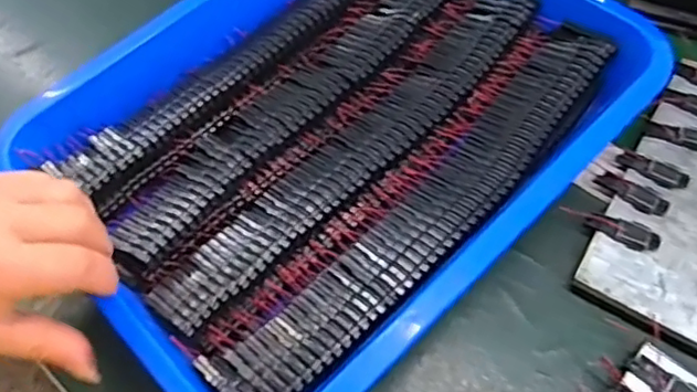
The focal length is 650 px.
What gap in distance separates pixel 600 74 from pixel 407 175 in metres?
0.140

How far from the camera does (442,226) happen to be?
1.218 ft

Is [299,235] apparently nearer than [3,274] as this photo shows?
No

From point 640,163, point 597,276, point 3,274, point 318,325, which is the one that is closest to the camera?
point 3,274

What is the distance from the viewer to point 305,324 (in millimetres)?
343

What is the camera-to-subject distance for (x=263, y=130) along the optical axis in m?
0.401

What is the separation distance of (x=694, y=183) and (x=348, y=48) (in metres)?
0.223

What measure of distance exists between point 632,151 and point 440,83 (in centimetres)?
12.3

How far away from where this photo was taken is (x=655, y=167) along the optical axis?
425mm

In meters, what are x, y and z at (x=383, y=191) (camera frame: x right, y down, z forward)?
(0.020, -0.003, 0.402)

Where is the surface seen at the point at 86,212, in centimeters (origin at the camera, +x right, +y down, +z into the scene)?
(-12.5, 0.8, 29.8)

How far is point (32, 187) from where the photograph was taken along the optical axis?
29.4 cm

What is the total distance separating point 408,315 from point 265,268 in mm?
79

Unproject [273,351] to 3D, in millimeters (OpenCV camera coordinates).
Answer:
(-39, 79, 335)

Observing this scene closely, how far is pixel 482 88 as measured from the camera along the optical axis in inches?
17.25

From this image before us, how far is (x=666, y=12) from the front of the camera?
0.499 m

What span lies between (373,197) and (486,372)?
4.47 inches

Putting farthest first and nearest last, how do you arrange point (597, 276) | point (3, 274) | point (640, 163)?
1. point (640, 163)
2. point (597, 276)
3. point (3, 274)

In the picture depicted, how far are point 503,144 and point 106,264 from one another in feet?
0.776

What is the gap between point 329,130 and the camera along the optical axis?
42.0 centimetres

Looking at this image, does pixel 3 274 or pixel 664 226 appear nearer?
pixel 3 274

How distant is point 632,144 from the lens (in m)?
0.441

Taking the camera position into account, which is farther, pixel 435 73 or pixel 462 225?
pixel 435 73
